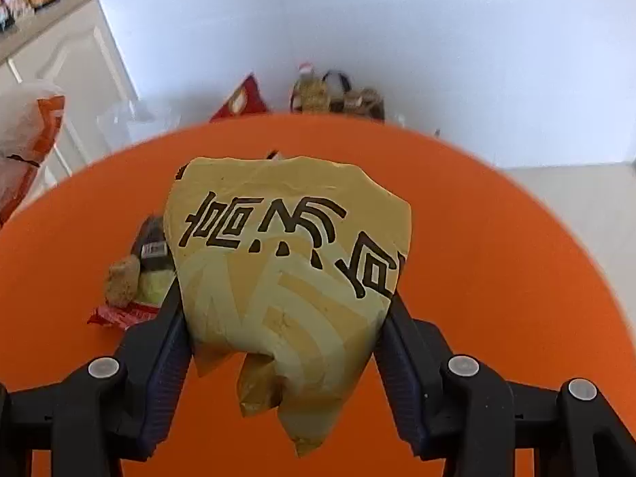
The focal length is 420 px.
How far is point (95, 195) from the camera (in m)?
0.386
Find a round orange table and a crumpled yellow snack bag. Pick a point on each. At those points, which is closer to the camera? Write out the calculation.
Round orange table: pixel (527, 248), depth ≈ 24.6 cm
Crumpled yellow snack bag: pixel (289, 275), depth ≈ 9.2 cm
Compare the depths: 9.2 < 24.6
Closer to the camera: crumpled yellow snack bag
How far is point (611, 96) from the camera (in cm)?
102.3
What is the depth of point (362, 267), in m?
0.097
